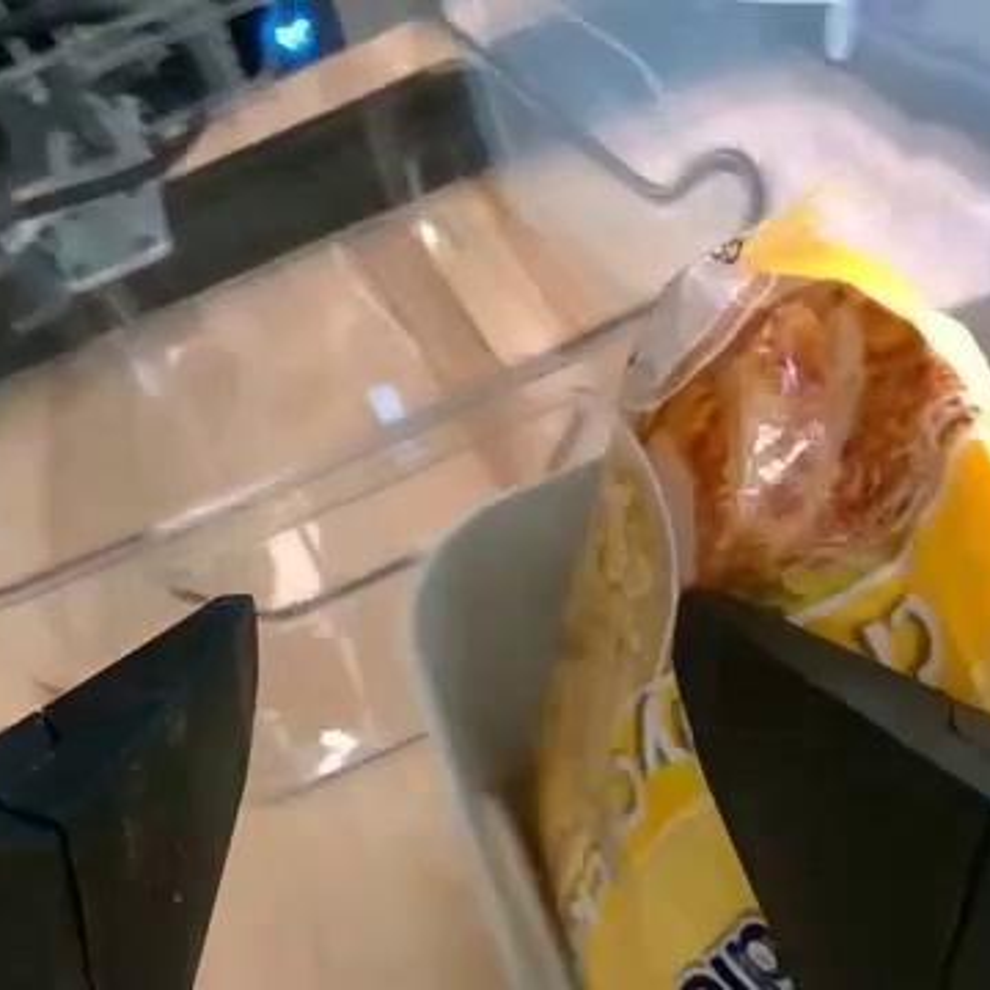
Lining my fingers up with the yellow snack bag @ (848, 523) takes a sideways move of 1.5 in right.
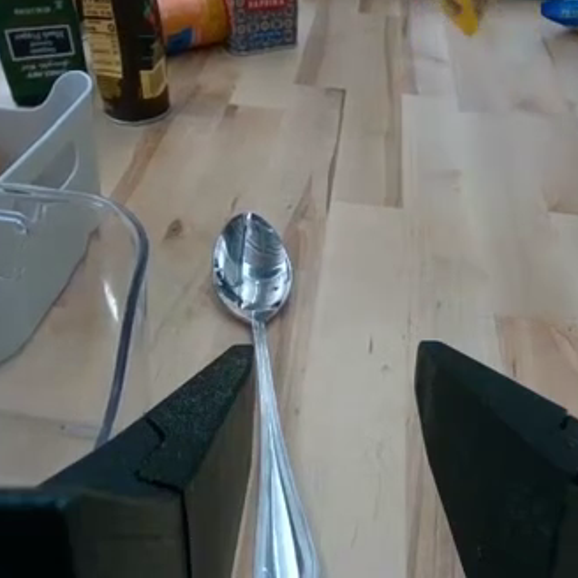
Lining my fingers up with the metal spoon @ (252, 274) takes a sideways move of 1.0 in left.
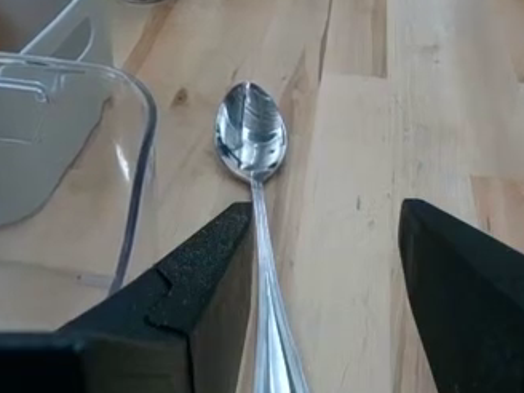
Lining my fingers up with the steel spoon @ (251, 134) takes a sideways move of 1.0 in left.
